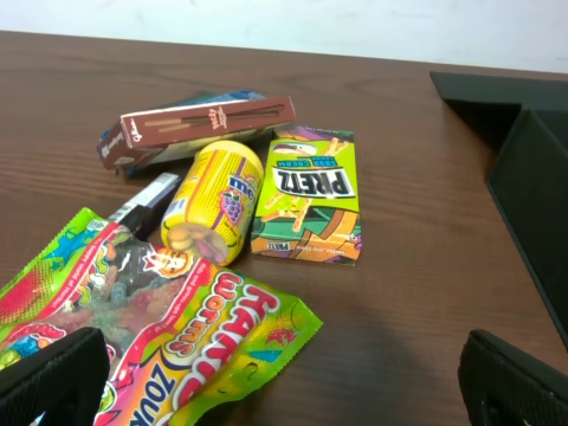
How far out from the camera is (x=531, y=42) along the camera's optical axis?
0.551 meters

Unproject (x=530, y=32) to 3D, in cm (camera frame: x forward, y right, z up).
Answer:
(54.4, 35.1, 25.7)

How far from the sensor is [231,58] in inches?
21.41

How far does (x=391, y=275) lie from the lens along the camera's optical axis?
0.931ft

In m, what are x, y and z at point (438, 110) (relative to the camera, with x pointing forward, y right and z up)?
(0.465, 0.187, 0.124)

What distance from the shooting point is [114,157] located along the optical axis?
0.288 metres

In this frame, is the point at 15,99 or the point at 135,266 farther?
the point at 15,99

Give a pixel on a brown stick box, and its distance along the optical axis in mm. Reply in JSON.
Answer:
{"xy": [210, 123], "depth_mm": 288}

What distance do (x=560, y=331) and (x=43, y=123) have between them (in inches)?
19.55

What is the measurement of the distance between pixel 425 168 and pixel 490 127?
0.429ft

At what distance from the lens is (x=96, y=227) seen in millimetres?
270

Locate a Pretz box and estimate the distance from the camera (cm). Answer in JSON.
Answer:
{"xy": [312, 195], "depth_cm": 30.0}

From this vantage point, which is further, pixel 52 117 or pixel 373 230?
pixel 52 117

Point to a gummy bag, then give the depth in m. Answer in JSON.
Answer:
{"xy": [136, 320], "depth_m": 0.221}

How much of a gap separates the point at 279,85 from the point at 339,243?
0.290 m

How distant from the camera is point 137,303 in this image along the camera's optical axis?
23.9 centimetres

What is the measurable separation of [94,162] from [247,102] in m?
0.165

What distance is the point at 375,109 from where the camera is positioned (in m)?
0.460

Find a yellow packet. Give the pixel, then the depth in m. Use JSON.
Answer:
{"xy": [213, 198], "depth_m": 0.252}

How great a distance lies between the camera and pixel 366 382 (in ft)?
0.742

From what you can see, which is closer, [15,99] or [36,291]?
[36,291]
